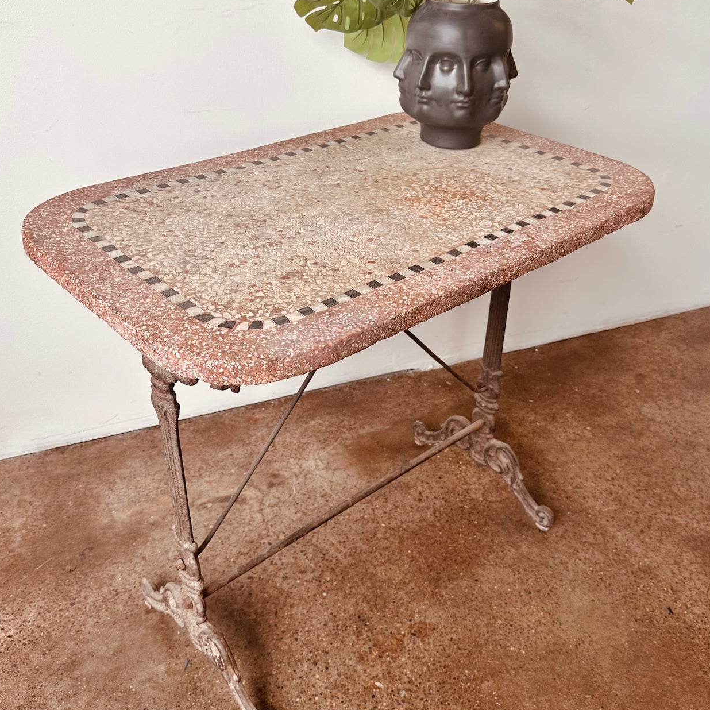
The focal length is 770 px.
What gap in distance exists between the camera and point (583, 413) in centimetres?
251

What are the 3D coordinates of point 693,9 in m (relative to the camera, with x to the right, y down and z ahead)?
(1.08, -1.11, 2.43)

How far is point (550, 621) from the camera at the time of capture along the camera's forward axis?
1.84 metres

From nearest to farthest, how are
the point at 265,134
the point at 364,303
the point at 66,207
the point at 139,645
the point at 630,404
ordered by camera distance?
1. the point at 364,303
2. the point at 66,207
3. the point at 139,645
4. the point at 265,134
5. the point at 630,404

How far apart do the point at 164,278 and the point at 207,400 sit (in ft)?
4.07

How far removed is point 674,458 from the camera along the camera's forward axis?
233 centimetres

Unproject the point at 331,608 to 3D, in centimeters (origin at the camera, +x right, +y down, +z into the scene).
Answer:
(-6, 60, 186)

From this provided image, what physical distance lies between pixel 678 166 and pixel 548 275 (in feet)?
2.00

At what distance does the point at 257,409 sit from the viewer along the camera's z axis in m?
2.50

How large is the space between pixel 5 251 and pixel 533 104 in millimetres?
1594

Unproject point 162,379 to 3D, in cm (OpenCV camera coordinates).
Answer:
(-32, 4, 130)

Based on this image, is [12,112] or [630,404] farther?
[630,404]

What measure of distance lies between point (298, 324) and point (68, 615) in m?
1.14

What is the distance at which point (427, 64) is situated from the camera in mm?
1602

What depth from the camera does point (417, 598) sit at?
1.88 meters

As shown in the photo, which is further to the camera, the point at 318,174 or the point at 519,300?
the point at 519,300

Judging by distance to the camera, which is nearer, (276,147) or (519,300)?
(276,147)

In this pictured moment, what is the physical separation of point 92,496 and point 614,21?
2.09 m

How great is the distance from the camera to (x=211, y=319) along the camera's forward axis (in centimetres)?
113

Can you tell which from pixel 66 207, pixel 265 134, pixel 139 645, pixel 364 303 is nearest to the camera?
pixel 364 303

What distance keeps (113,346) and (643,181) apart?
1.48 meters

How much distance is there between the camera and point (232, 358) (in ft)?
3.43

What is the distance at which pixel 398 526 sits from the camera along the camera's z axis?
6.81 feet
